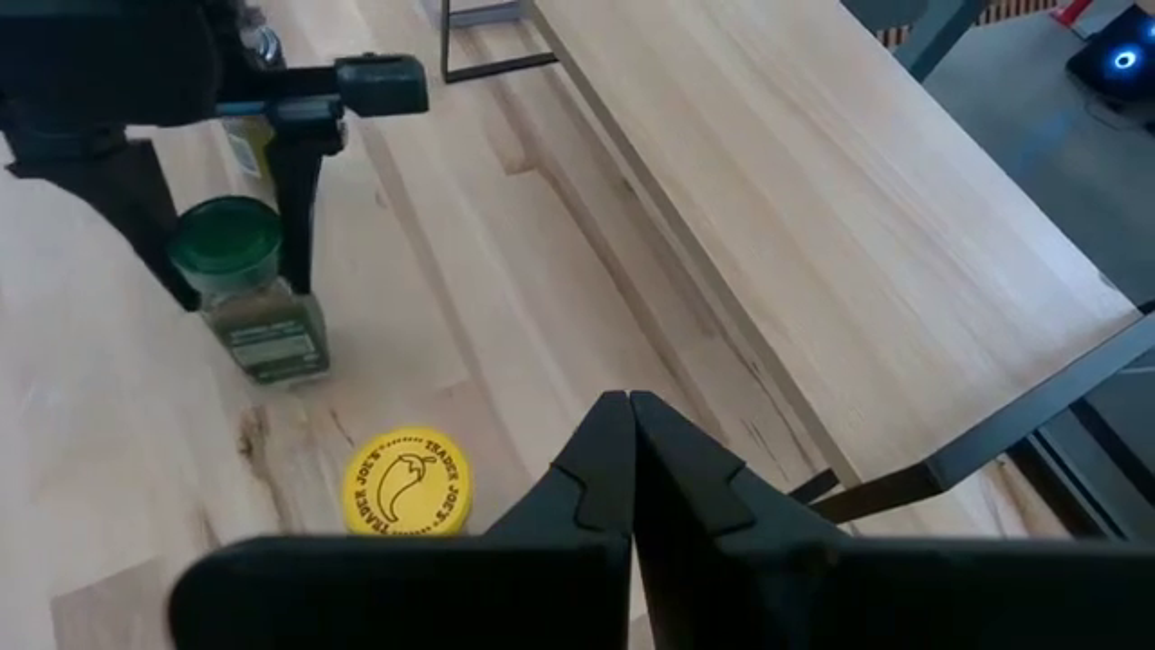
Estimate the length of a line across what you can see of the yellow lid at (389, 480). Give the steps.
True span ≈ 4.6 cm
Edges: (343, 480), (470, 480)
Apparent span = 470 - 343 = 127 px
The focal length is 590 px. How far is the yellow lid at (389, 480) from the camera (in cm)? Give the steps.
Depth = focal length · true span / apparent span = 590 · 4.6 / 127 = 21.4 cm
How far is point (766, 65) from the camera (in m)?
0.320
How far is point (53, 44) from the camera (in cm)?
16.1
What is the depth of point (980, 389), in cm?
24.4
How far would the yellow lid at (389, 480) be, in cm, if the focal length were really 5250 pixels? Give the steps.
Depth = focal length · true span / apparent span = 5250 · 4.6 / 127 = 190.2 cm
